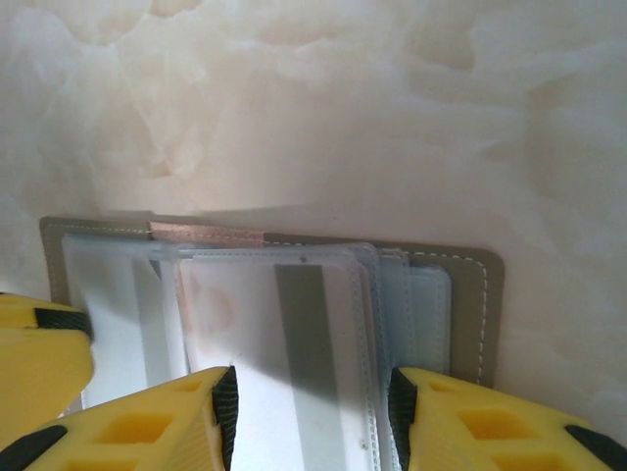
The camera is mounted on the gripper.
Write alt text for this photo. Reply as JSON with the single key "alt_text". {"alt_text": "Yellow gripper fingers with black pads over an open card holder with clear plastic sleeves on a cream marbled surface"}
Is the spot at (41, 101) or is the spot at (289, 76) the farther one from the camera? the spot at (41, 101)
the depth at the pale striped card @ (304, 334)? 9.6 centimetres
In this photo, does the spot at (387, 94) lie less than 10 centimetres from the point the shot was taken from? yes
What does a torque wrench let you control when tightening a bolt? The amount of torque applied
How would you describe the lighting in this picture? Dim and uneven, with soft shadows
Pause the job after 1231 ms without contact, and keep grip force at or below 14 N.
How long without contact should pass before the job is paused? 1231 ms
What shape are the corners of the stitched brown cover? The corners of the stitched brown cover are rounded.
